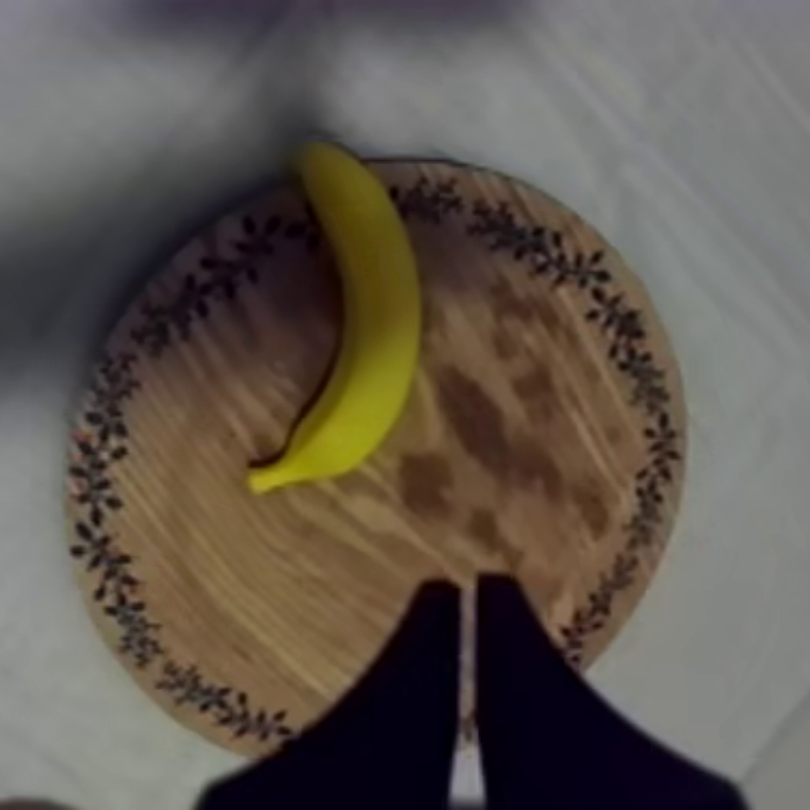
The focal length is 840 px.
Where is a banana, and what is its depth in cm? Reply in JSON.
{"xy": [345, 425], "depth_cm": 33.1}
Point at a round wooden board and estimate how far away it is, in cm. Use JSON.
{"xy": [248, 587], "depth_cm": 36.7}
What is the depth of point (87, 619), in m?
0.341
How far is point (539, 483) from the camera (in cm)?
41.1
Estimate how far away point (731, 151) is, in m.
0.401
